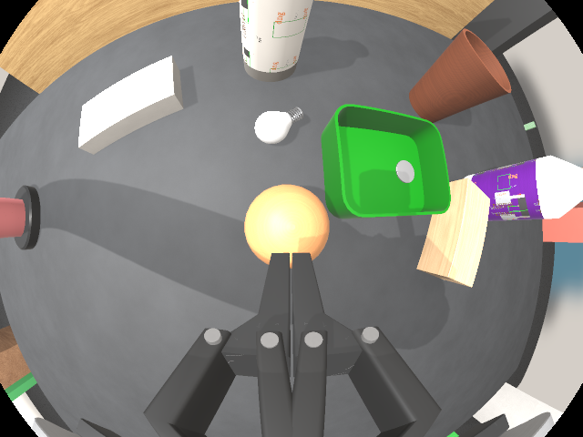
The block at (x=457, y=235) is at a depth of 5.7 inches.
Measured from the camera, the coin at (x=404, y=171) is 7.1 inches away.
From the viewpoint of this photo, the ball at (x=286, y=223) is 4.4 inches away.
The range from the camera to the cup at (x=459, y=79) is 4.4 inches.
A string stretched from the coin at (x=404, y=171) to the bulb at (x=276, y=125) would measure 5.1 inches.
